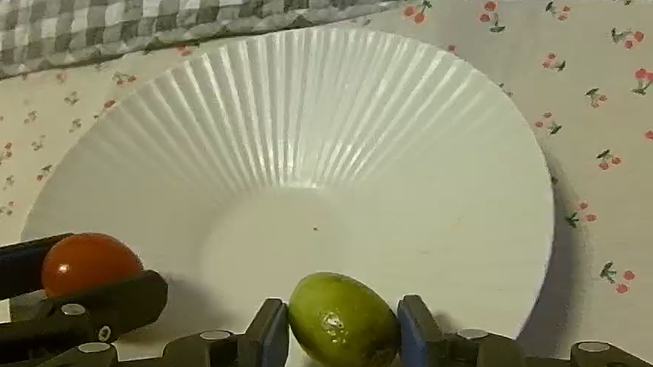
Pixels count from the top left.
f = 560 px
Prompt: Measured from the small green fruit at pixel (345, 326), is the white plate at pixel (365, 155) up or down in the camera frame?
Response: up

Prompt: To end up at the white plate at pixel (365, 155), should the red tomato at pixel (80, 262) be nudged left or right?
Response: right

Prompt: The small green fruit at pixel (345, 326) stays put; if you carried the red tomato at pixel (80, 262) there, would you move it right or left across the image?
Response: right

